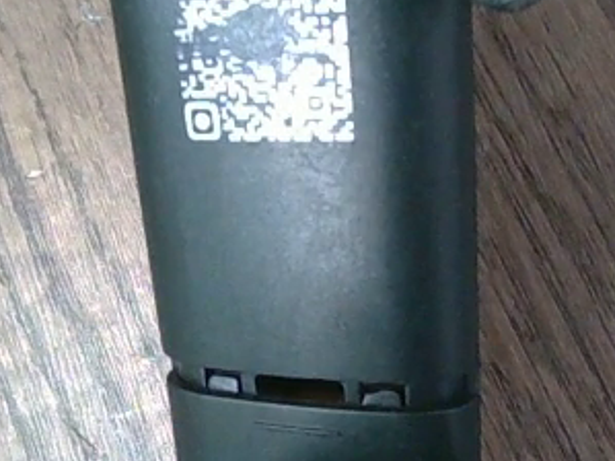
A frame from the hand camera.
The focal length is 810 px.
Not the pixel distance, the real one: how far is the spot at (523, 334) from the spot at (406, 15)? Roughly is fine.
6 centimeters
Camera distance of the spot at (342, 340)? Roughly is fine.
9 centimeters
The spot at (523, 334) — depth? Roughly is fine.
12 centimeters
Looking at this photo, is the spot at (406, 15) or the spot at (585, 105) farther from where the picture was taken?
the spot at (585, 105)
